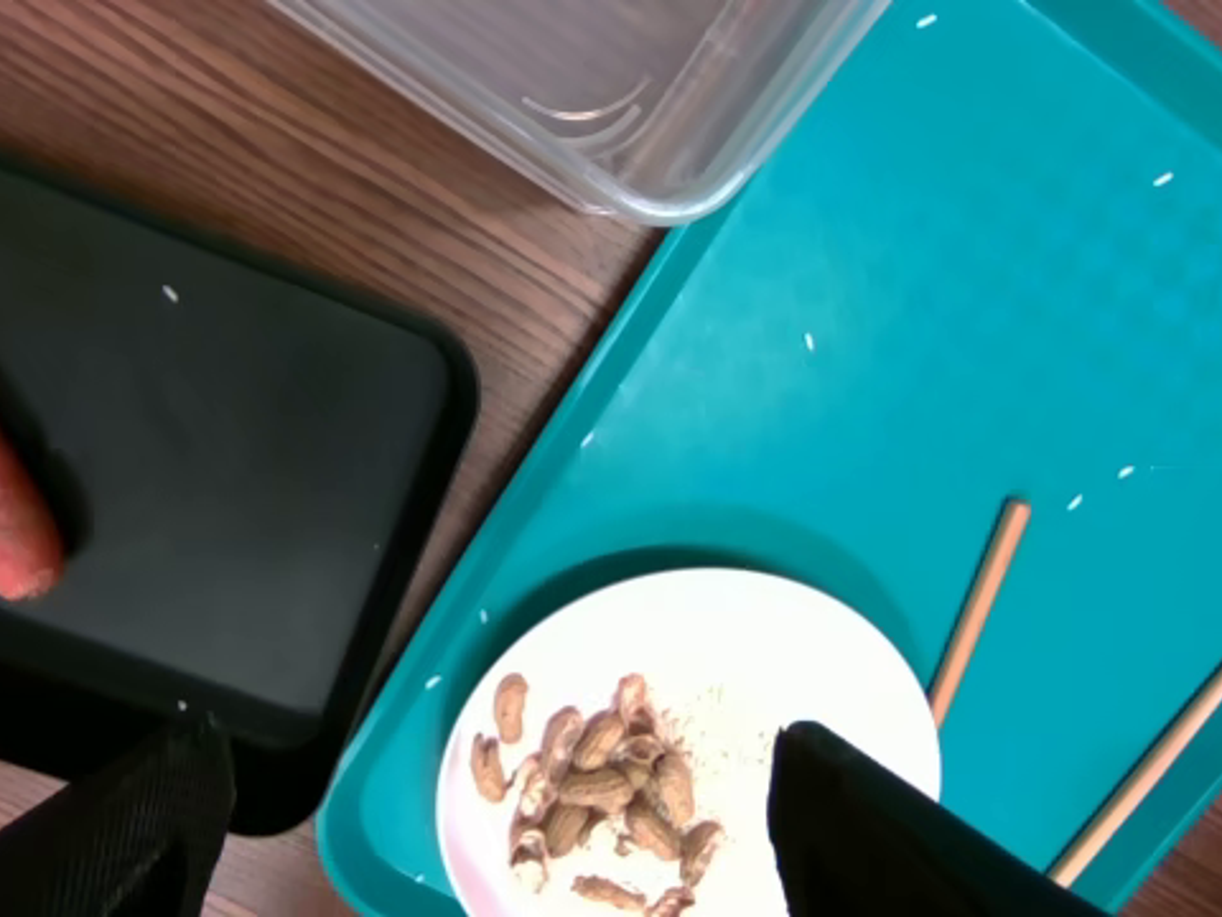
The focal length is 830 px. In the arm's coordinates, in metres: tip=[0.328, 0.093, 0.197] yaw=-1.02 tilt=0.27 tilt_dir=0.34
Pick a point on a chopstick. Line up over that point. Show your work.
Chopstick: at (1149, 773)
Going straight down, the gripper lands at: (469, 449)
Error right in the image ≈ 0.273 m
Error up in the image ≈ -0.132 m
Image right, in the arm's axes = (cos(yaw), sin(yaw)) = (cos(-1.02), sin(-1.02)) = (0.523, -0.852)
Image up, in the arm's axes = (-sin(yaw), cos(yaw)) = (0.852, 0.523)
Move = error right × image right + error up × image up = 0.273 × (0.523, -0.852) + (-0.132) × (0.852, 0.523) = (0.030, -0.302) m
Target = tip + move = (0.328, 0.093) + (0.030, -0.302) = (0.358, -0.209) m
Length of the move = √(0.030² + (-0.302)²) = 0.303 m
Lined up before moving (within 0.02 m)? 0.303 ≥ 0.02, so no
